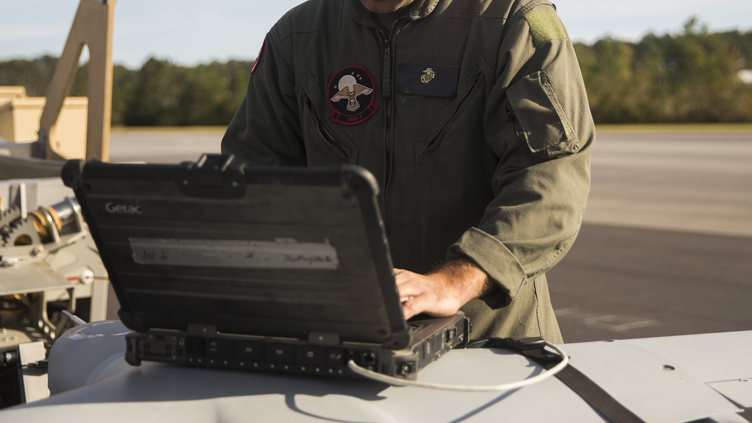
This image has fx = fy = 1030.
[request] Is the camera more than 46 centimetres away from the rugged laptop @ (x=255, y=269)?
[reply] Yes.
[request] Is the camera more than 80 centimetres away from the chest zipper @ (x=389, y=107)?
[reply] Yes.
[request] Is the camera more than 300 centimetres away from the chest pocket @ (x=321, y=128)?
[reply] No.
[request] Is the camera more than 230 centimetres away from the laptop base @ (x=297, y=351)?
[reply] No.
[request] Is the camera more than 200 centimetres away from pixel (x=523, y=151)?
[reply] No.
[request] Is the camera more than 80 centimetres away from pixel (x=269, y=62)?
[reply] Yes.
